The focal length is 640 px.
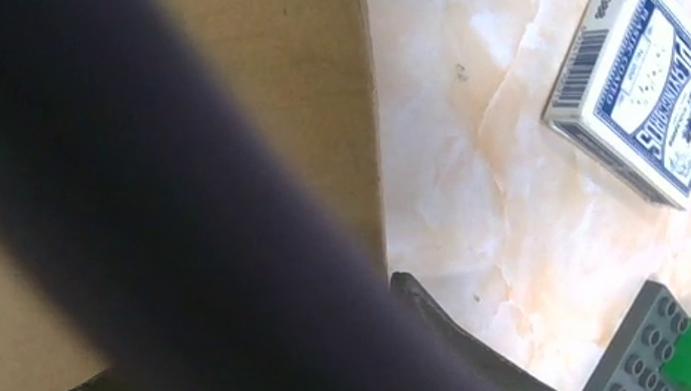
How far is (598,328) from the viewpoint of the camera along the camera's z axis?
0.972ft

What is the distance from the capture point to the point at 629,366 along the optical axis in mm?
297

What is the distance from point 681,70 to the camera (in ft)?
0.869

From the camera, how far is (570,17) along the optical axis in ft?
0.827

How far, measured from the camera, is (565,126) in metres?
0.249

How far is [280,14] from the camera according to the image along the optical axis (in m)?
0.160

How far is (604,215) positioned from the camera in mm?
284

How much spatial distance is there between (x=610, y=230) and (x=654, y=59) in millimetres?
77

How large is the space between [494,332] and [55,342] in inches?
6.63

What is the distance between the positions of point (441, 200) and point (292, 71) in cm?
9.3

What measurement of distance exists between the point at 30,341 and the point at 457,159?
0.493 feet

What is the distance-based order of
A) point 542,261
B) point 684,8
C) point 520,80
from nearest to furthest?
point 520,80 < point 542,261 < point 684,8

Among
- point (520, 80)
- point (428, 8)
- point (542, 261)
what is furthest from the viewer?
point (542, 261)

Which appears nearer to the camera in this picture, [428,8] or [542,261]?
[428,8]

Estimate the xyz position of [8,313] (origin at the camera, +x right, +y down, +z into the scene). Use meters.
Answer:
(-0.083, 0.029, 0.155)

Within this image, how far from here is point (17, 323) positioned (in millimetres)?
156

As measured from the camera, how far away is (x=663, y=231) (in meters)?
0.311

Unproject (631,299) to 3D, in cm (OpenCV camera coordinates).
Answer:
(13.7, 5.0, 30.6)

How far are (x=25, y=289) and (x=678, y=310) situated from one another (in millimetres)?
290

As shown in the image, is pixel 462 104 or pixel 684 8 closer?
pixel 462 104

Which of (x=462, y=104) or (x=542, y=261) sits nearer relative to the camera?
(x=462, y=104)

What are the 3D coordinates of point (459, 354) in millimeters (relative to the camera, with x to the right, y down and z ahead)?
(17, 24, 98)

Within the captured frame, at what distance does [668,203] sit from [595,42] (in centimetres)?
8.9
